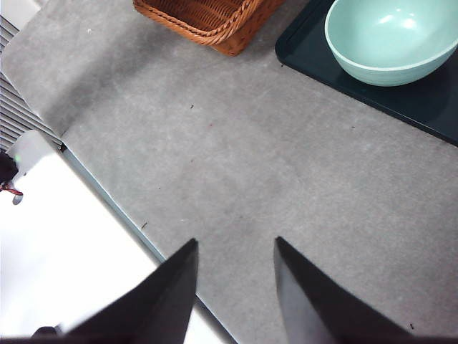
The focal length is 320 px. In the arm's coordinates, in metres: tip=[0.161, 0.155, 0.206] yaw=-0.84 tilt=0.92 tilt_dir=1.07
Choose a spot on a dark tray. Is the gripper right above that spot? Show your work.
Dark tray: pixel (425, 103)
Spot straight below the gripper: (318, 300)
Gap right in the image ≈ 0.118 m
Gap up in the image ≈ 0.168 m
Image right, in the arm's axes = (cos(yaw), sin(yaw)) = (cos(-0.84), sin(-0.84)) = (0.667, -0.745)
Image up, in the arm's axes = (-sin(yaw), cos(yaw)) = (0.745, 0.667)
Move = gap right × image right + gap up × image up = 0.118 × (0.667, -0.745) + 0.168 × (0.745, 0.667) = (0.204, 0.024) m
Goal = tip + move = (0.161, 0.155) + (0.204, 0.024) = (0.365, 0.179) m
Distance to move = √(0.204² + 0.024²) = 0.205 m
Lined up (within 0.02 m)? 0.205 ≥ 0.02, so no
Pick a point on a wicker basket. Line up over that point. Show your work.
Wicker basket: pixel (226, 25)
Spot straight below the gripper: (318, 300)
Gap right in the image ≈ -0.056 m
Gap up in the image ≈ 0.272 m
Image right, in the arm's axes = (cos(yaw), sin(yaw)) = (cos(-0.84), sin(-0.84)) = (0.667, -0.745)
Image up, in the arm's axes = (-sin(yaw), cos(yaw)) = (0.745, 0.667)
Move = gap right × image right + gap up × image up = -0.056 × (0.667, -0.745) + 0.272 × (0.745, 0.667) = (0.165, 0.223) m
Goal = tip + move = (0.161, 0.155) + (0.165, 0.223) = (0.326, 0.378) m
Distance to move = √(0.165² + 0.223²) = 0.277 m
Lined up already (within 0.02 m)? 0.277 ≥ 0.02, so no
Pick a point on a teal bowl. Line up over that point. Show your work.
Teal bowl: pixel (387, 42)
Spot straight below the gripper: (318, 300)
Gap right in the image ≈ 0.100 m
Gap up in the image ≈ 0.250 m
Image right, in the arm's axes = (cos(yaw), sin(yaw)) = (cos(-0.84), sin(-0.84)) = (0.667, -0.745)
Image up, in the arm's axes = (-sin(yaw), cos(yaw)) = (0.745, 0.667)
Move = gap right × image right + gap up × image up = 0.100 × (0.667, -0.745) + 0.250 × (0.745, 0.667) = (0.253, 0.092) m
Goal = tip + move = (0.161, 0.155) + (0.253, 0.092) = (0.414, 0.247) m
Distance to move = √(0.253² + 0.092²) = 0.269 m
Lined up already (within 0.02 m)? 0.269 ≥ 0.02, so no
